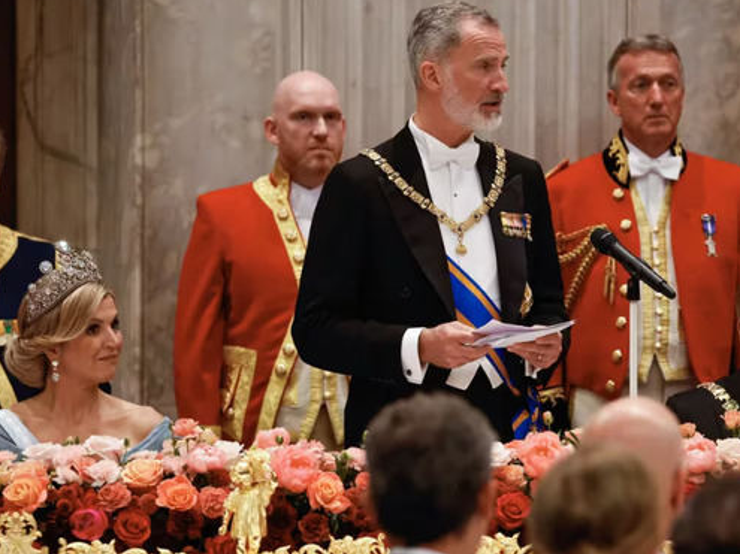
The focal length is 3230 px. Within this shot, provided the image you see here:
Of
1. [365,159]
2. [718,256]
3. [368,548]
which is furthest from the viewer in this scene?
[718,256]

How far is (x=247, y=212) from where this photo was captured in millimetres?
9808

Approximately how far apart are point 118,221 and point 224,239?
1157 mm

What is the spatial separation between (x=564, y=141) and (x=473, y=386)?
3.87m

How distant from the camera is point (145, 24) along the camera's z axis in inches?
416

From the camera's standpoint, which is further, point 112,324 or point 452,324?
point 112,324

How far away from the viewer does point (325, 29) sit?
10.6m

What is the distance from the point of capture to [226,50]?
1061 cm

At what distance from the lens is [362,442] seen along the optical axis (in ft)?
22.3

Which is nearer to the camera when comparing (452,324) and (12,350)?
(452,324)

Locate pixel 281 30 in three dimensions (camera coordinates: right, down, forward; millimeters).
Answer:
(-290, -812, 10628)

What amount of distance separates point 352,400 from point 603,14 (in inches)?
154

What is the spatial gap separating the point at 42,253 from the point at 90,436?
2.37 meters

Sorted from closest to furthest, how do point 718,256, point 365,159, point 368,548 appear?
point 368,548 < point 365,159 < point 718,256

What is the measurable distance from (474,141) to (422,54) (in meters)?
0.23

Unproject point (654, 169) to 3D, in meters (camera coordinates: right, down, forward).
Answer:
(0.86, -0.33, 9.74)

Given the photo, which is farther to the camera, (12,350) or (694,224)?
(694,224)

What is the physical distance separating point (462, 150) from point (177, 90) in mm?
3576

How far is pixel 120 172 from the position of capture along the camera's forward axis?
10805mm

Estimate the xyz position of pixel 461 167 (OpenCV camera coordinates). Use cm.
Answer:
(20, -24, 716)

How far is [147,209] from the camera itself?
10.6m

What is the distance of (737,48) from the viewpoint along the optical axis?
1070 cm

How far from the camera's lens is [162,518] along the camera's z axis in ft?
20.2
